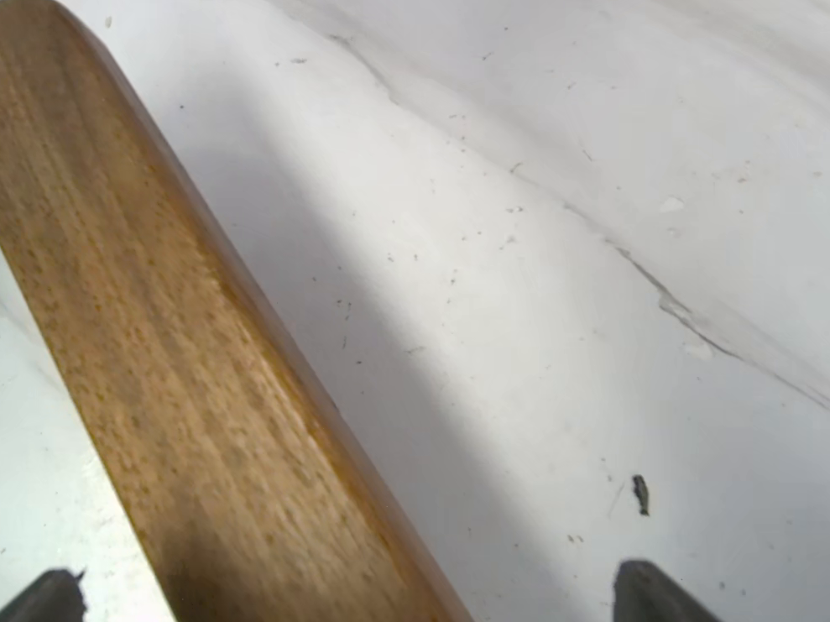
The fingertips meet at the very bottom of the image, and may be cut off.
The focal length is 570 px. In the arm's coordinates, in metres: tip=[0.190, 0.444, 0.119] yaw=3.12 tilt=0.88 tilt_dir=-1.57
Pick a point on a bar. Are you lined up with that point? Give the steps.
Bar: pixel (207, 394)
Where the gripper would land if it went straight down: (344, 591)
Gap right in the picture: about -0.030 m
Gap up in the picture: about 0.035 m
Picture right, in the arm's axes = (cos(yaw), sin(yaw)) = (cos(3.12), sin(3.12)) = (-1.000, 0.022)
Picture up, in the arm's axes = (-sin(yaw), cos(yaw)) = (-0.022, -1.000)
Move = gap right * picture right + gap up * picture up = -0.030 * (-1.000, 0.022) + 0.035 * (-0.022, -1.000) = (0.029, -0.036) m
New position = tip + move = (0.190, 0.444) + (0.029, -0.036) = (0.219, 0.408) m
Length of the move = sqrt(0.029^2 + (-0.036)^2) = 0.046 m
Lined up (within 0.02 m)? 0.046 >= 0.02, so no
